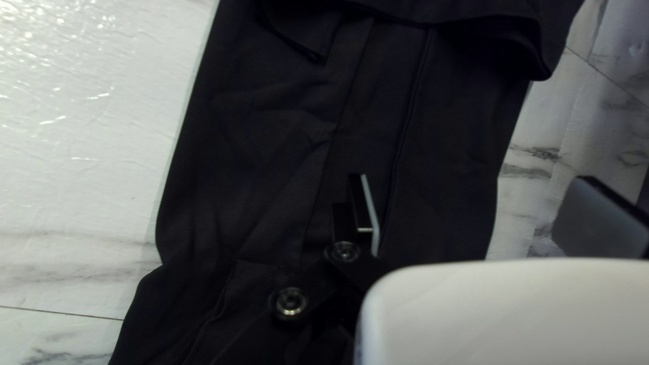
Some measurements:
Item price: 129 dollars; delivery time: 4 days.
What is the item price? 129 dollars
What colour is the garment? Black
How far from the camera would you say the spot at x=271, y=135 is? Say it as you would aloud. Twenty-three centimetres
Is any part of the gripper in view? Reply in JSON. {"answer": true}
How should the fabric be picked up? Pinch a loose edge or fold gently and lift slowly so it doesn't snag or bunch up.
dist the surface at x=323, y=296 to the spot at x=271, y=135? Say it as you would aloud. Fifteen centimetres
